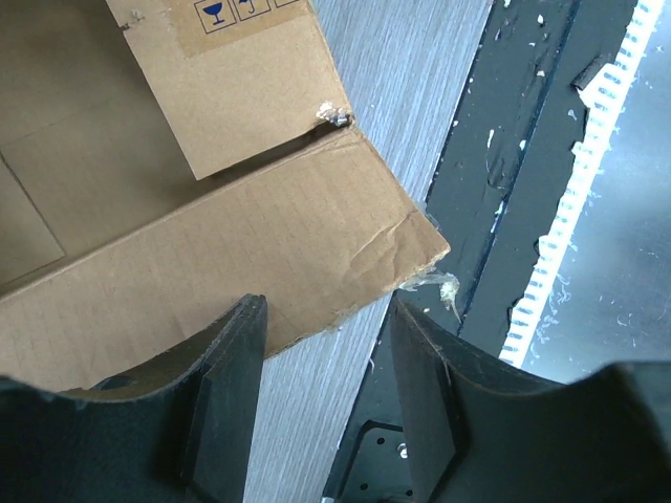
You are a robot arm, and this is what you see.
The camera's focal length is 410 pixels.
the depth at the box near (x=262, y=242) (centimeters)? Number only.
17.1
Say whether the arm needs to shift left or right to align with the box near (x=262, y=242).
left
